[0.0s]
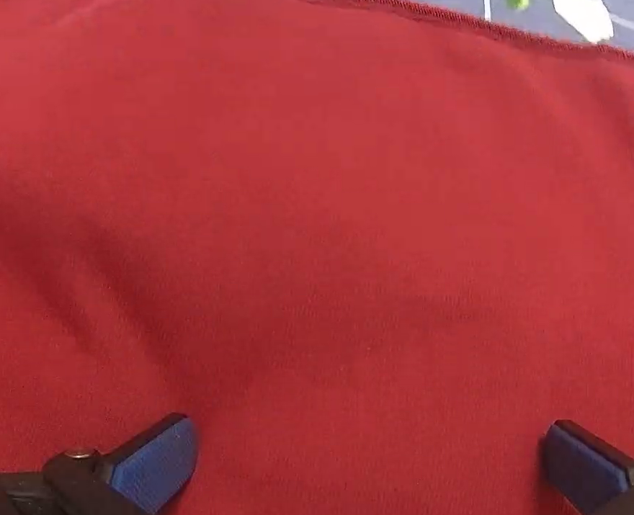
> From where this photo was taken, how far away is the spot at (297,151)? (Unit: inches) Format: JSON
{"answer_in": 7}
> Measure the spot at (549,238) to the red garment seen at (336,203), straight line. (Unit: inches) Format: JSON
{"answer_in": 3}
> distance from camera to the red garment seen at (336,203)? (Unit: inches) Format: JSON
{"answer_in": 7}
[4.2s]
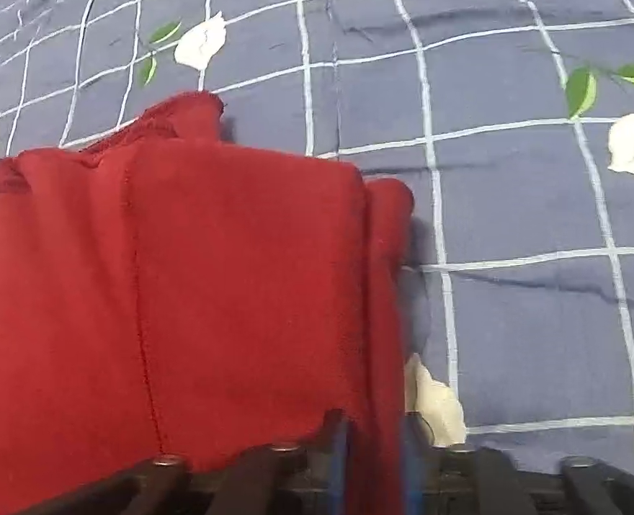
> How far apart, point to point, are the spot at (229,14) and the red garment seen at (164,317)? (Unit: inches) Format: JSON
{"answer_in": 10}
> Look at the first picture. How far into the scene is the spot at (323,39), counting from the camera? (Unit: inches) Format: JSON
{"answer_in": 9}
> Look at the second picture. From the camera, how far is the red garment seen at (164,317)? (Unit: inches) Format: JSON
{"answer_in": 8}
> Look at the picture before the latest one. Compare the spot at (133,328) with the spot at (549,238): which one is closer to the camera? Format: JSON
{"answer": "spot at (133,328)"}
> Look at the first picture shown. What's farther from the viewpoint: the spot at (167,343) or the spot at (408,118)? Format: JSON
{"answer": "spot at (408,118)"}
